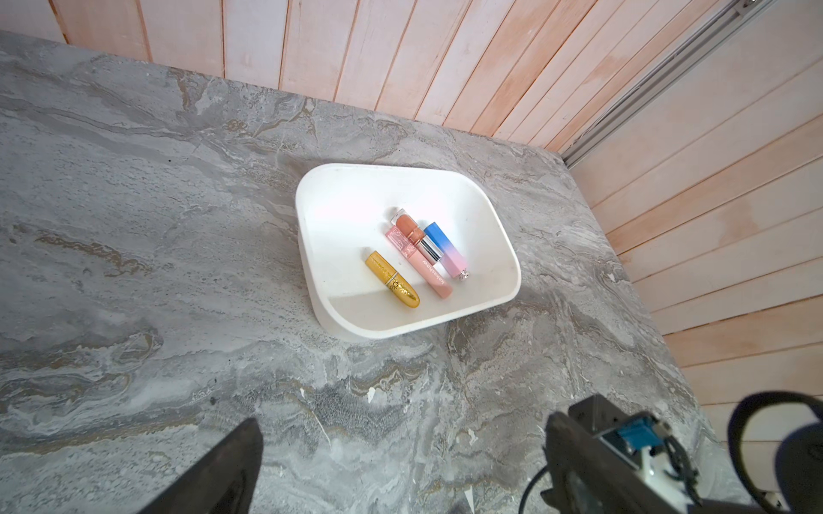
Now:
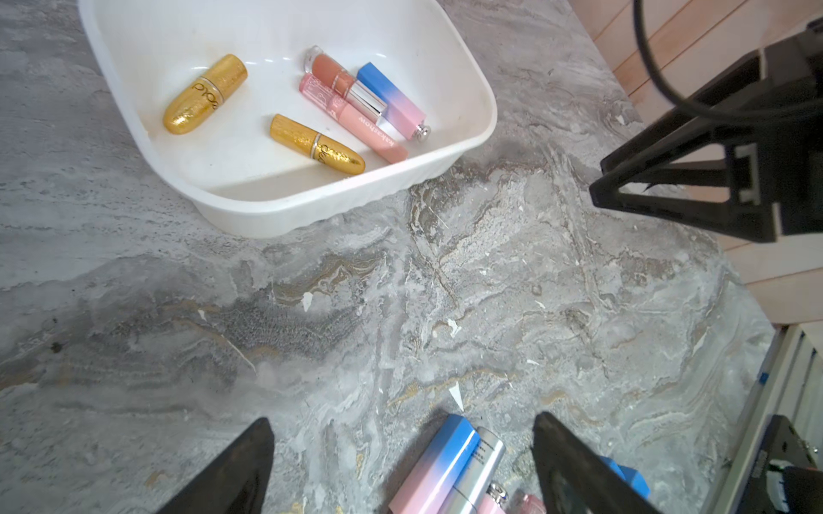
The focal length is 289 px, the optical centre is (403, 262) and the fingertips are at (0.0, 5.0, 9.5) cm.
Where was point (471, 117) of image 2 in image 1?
[500, 275]
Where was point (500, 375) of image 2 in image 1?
[505, 487]
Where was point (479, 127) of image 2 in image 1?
[507, 286]
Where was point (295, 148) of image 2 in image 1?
[377, 276]
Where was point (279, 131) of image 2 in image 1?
[372, 263]
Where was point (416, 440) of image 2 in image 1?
out of view
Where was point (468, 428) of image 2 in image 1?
out of view
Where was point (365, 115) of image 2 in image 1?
[427, 259]
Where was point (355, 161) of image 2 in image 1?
[413, 297]
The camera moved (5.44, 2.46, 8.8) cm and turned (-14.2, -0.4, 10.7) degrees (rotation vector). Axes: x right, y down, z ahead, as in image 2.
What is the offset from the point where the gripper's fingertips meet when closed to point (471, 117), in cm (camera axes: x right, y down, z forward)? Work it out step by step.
Match in image 1: (500, 275)
Lens distortion: small, but non-square pixels can throw off triangulation
Estimated depth ≈ 24.9 cm
Right of the camera ≈ 5.8 cm
Down from the camera ≈ -11.7 cm
Offset = (right, down, depth) - fingertips = (5.8, -11.7, 24.9) - (0.0, 5.0, 9.5) = (5.8, -16.7, 15.4) cm
Is that point where the fingertips would close? no
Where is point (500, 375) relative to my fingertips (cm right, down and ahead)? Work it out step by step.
Match in image 1: (505, 487)
Lens distortion: small
Corrected for the turn = (505, 487) rotated by (14.2, 0.4, -10.7) degrees = (522, 371)
Parallax in x = 522 - 500 = 22 px
Pixels from centre = 522 - 403 = 119 px
Depth = (focal length · move right - pixels from centre · move ahead) / parallax = (289 · 5.44 - 119 · 8.8) / 22 = (1572.16 - 1047.2) / 22 = 524.96 / 22 = 23.9 cm
Right of the camera ≈ 8.0 cm
Down from the camera ≈ 8.8 cm
Offset = (right, down, depth) - fingertips = (8.0, 8.8, 23.9) - (0.0, 5.0, 9.5) = (8.0, 3.8, 14.4) cm
Is that point where the fingertips would close? no
